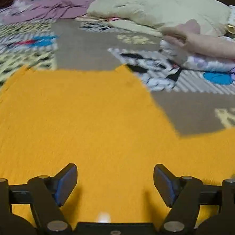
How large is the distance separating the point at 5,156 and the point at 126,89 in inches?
9.83

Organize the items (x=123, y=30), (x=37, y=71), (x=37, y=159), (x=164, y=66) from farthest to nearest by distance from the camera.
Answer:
(x=123, y=30) > (x=164, y=66) > (x=37, y=71) > (x=37, y=159)

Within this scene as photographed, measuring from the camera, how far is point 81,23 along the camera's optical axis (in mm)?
1025

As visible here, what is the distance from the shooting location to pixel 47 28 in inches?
34.59

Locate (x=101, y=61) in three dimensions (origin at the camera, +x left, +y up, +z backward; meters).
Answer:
(0.042, 0.150, -0.518)

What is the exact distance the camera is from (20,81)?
35.5cm

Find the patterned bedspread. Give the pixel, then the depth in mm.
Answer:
[83,42], 675 mm

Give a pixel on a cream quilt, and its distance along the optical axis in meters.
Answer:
[163,8], 0.855 meters

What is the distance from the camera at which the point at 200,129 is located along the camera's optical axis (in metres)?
0.321

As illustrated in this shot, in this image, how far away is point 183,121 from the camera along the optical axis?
0.335 m

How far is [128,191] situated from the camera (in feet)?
0.645

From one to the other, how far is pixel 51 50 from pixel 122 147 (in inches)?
18.43

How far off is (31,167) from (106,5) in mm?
1083

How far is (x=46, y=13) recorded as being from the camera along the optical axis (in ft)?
3.540

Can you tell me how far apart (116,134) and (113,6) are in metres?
0.979

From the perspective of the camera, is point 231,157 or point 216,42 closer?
point 231,157

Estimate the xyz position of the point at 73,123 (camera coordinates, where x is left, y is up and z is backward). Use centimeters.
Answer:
(6.4, -0.8, -27.7)

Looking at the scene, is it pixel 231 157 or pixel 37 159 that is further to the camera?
pixel 231 157

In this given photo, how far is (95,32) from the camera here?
824 millimetres
